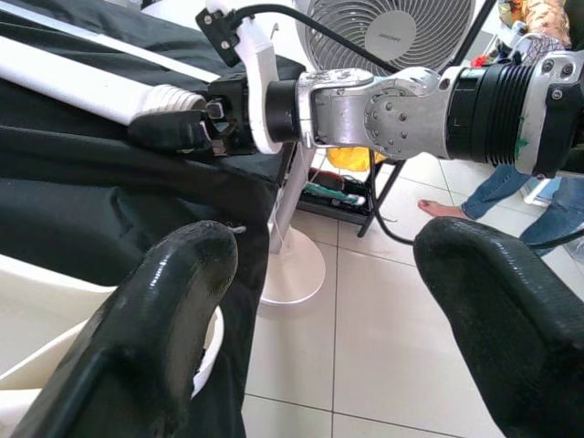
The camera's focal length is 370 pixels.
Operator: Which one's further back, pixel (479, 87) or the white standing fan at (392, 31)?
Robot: the white standing fan at (392, 31)
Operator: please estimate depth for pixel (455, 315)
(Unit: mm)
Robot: 84 millimeters
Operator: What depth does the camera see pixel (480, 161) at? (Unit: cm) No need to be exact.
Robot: 22 centimeters
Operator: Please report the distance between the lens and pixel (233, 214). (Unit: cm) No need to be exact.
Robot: 27 centimeters
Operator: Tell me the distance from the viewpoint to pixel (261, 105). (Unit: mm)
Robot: 256 millimeters
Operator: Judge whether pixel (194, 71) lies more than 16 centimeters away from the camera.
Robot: yes
